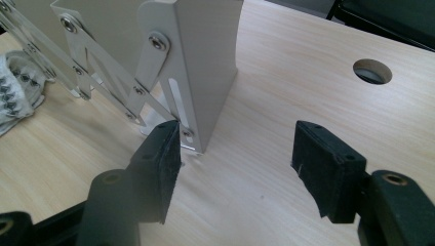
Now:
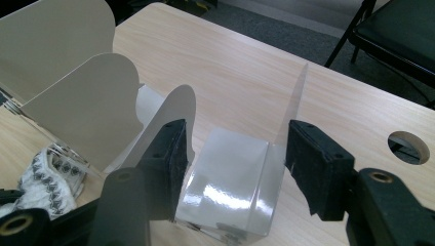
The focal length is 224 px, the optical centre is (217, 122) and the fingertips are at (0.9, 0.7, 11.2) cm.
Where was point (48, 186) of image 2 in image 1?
[0, 87]
